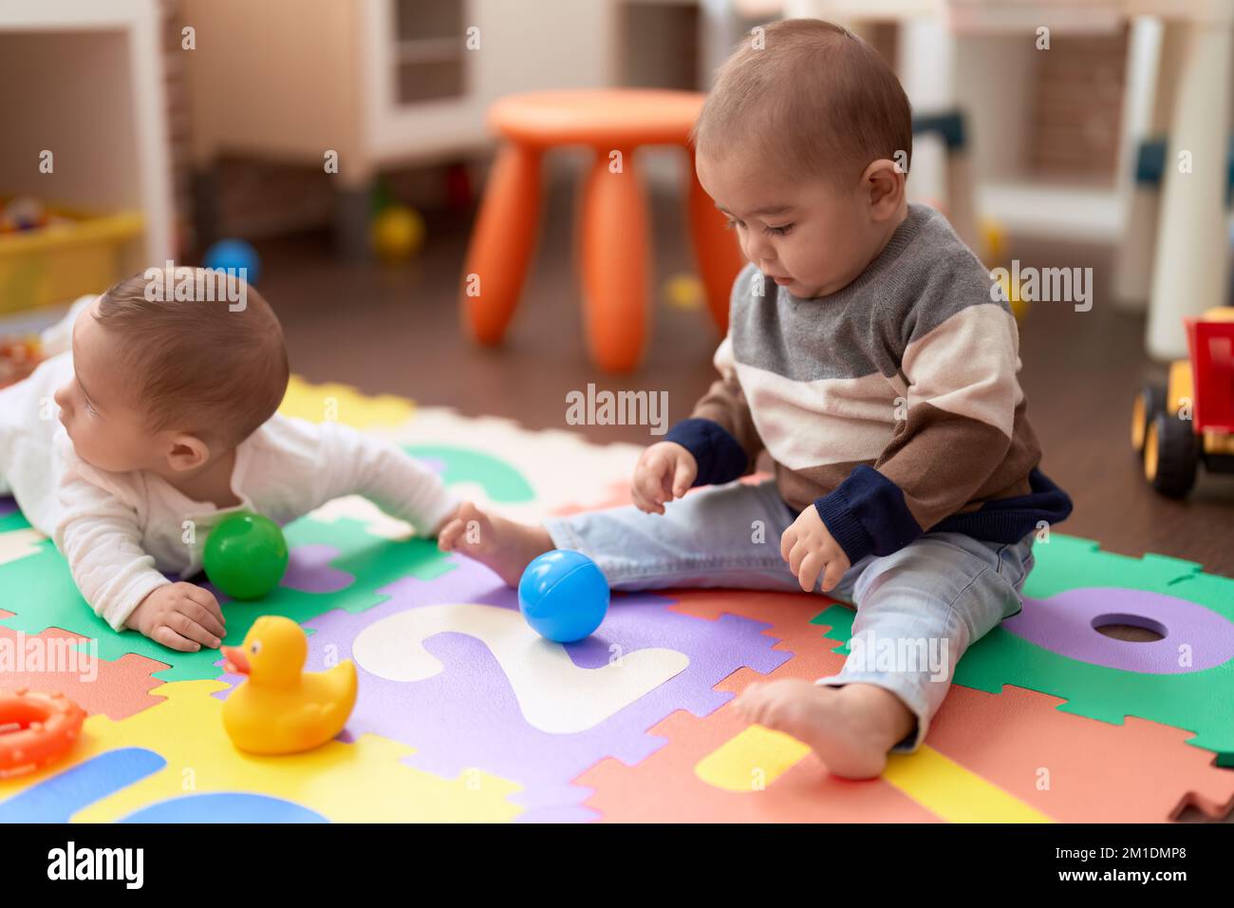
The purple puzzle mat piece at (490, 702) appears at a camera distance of 124 cm.
